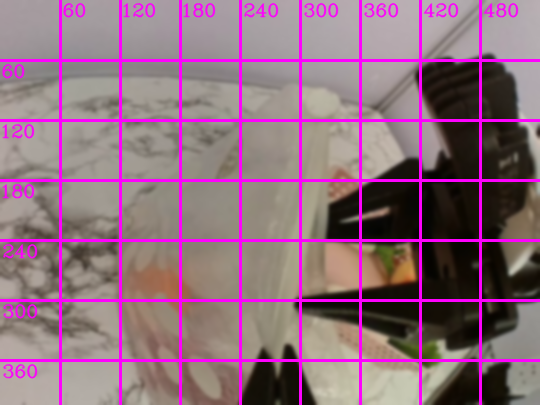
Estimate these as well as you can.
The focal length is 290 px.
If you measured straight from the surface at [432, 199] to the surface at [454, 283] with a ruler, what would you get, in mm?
48
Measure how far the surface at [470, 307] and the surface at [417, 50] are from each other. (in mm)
756
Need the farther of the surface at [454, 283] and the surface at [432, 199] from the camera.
surface at [432, 199]
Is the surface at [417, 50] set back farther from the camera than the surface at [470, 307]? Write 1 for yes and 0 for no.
1
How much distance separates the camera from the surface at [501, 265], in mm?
99
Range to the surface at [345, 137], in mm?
622
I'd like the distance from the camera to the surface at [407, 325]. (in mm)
115
